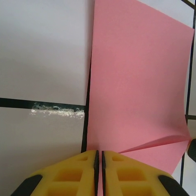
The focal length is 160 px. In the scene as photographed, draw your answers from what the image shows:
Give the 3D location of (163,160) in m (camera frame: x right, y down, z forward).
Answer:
(0.052, 0.050, 0.128)

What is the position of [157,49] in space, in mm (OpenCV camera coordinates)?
(45, -37, 121)

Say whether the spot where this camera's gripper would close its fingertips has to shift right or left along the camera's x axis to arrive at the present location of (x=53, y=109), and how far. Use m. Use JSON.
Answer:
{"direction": "left", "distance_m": 0.024}

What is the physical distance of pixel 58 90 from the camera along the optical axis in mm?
84

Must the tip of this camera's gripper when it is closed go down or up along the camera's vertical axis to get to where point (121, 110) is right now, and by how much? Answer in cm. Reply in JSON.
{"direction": "up", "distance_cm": 2.7}

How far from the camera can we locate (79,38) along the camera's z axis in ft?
0.292

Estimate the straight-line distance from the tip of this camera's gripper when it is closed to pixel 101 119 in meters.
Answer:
0.022

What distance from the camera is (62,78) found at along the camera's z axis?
85 mm

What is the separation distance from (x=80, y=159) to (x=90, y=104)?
0.100 ft

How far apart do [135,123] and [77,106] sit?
0.147 ft

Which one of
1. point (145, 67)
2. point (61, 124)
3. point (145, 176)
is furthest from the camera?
point (145, 67)

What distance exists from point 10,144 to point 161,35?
0.404 feet

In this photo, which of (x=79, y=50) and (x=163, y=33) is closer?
(x=79, y=50)

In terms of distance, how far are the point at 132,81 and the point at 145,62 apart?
0.019 meters

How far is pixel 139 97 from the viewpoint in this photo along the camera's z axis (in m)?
0.113

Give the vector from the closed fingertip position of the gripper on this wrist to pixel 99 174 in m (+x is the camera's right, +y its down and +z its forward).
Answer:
(0.000, 0.011, 0.002)

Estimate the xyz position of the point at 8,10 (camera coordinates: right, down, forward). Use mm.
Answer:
(-40, -39, 71)

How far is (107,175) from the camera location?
63mm

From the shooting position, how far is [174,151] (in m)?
0.135

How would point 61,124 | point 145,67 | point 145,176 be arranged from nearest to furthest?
point 145,176 → point 61,124 → point 145,67

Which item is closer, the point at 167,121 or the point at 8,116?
the point at 8,116

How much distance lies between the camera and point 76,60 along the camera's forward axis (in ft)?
0.290

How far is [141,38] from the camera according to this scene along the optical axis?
0.113 m

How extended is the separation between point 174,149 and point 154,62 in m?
0.075

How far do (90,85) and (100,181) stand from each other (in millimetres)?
57

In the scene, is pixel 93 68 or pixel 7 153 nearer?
pixel 7 153

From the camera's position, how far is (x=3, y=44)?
0.071 meters
